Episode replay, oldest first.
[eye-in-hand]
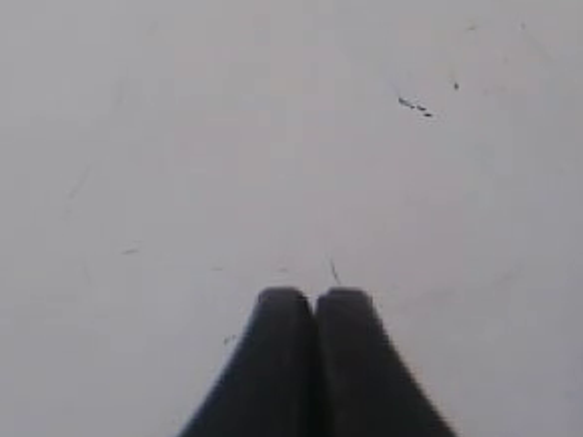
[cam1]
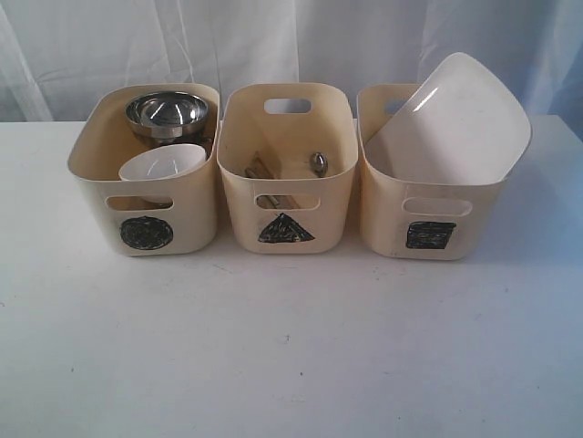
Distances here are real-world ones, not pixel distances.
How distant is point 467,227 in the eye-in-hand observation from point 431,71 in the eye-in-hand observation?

0.067 m

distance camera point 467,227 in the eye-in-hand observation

0.281 m

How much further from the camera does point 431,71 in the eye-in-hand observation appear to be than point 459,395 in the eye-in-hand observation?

0.076 m

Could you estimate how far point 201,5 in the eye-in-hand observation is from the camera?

0.362 m

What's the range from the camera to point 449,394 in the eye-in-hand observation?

0.250 m

